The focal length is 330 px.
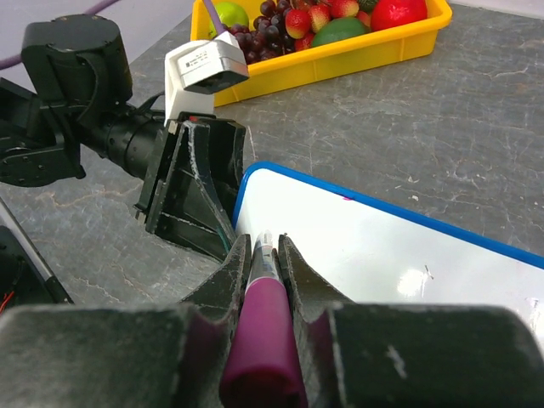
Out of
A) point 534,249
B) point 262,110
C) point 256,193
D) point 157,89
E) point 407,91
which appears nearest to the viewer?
point 256,193

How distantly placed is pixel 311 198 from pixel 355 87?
30.8 centimetres

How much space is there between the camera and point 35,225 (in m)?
0.50

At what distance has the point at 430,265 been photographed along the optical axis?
20.9 centimetres

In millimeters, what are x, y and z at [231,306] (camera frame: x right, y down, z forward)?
(-9, 24, 78)

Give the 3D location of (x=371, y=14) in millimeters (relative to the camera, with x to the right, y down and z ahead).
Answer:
(154, -288, 498)

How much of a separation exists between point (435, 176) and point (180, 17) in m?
0.70

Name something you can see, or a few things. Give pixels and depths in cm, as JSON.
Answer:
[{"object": "table", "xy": [443, 110], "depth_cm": 43.0}, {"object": "whiteboard", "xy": [409, 247], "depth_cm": 21.5}]

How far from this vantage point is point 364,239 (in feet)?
0.75

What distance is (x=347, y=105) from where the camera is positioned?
473 millimetres

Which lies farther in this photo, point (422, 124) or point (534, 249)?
point (422, 124)

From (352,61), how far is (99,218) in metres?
0.43

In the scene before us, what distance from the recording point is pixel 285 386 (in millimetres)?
61

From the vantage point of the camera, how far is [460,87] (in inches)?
17.43

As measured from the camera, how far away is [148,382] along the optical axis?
31mm

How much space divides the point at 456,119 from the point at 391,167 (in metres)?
0.11

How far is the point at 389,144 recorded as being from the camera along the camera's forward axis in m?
0.42

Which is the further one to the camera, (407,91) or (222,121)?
(407,91)
